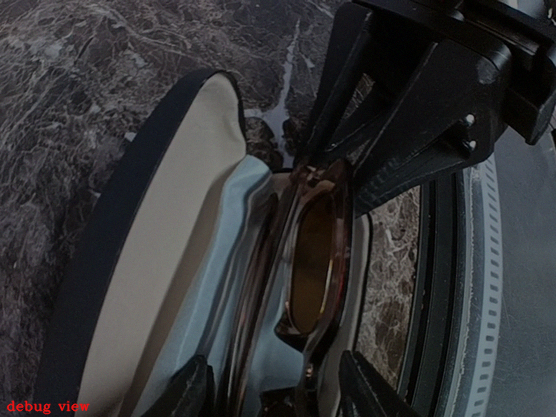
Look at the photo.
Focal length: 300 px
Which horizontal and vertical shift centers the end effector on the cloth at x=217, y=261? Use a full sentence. Lining the jaws up with the cloth at x=217, y=261 requires a translation of 2.0 centimetres left and 3.3 centimetres up.
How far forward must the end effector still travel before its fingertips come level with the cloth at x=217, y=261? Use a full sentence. In the gripper's forward direction, the gap from the tips to the cloth at x=217, y=261 measures 1.7 centimetres.
